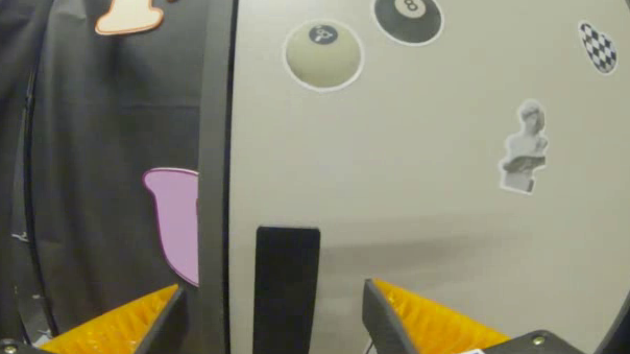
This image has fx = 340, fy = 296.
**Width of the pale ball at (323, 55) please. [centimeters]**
About 4.4 centimeters.

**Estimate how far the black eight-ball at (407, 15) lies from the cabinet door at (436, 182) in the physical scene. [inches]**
About 4.5 inches.

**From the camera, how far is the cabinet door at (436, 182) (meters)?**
About 0.177 meters.

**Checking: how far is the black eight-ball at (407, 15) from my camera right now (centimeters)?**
About 18.1 centimeters.

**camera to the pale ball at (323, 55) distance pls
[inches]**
About 7.3 inches.

